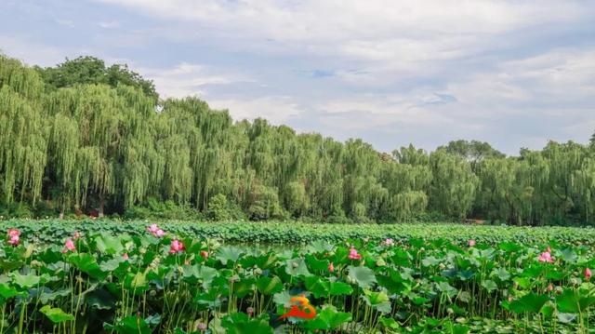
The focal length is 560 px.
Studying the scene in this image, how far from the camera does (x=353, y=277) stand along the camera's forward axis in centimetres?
372

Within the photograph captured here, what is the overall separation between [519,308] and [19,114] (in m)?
14.3

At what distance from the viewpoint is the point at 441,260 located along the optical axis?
16.1ft

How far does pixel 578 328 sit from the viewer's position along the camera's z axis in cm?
404

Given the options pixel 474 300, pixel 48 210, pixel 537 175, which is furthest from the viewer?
pixel 537 175

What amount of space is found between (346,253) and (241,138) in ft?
59.3

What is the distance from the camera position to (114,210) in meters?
19.1

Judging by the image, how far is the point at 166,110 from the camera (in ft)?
70.4

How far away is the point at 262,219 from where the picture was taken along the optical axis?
21594 mm

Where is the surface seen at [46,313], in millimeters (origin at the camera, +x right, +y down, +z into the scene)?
(-1201, 700, 2703)

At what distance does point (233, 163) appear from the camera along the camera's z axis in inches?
840

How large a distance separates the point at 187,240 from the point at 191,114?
55.9ft

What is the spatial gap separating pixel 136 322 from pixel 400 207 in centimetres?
2322

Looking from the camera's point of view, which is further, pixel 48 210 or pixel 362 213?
pixel 362 213

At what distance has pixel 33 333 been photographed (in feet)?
10.3

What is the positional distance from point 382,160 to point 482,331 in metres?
26.0

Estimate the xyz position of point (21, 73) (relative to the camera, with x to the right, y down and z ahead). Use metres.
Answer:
(-7.87, -2.65, 16.09)

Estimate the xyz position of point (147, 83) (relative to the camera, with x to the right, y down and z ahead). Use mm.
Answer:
(-7704, -4293, 28938)

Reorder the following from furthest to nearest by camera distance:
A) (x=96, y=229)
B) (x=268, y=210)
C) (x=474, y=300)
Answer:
(x=268, y=210) > (x=96, y=229) > (x=474, y=300)

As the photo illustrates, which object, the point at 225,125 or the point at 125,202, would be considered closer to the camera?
the point at 125,202

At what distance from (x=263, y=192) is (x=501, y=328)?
17.2 m

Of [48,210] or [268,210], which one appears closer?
[48,210]

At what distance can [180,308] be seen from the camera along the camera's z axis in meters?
3.59
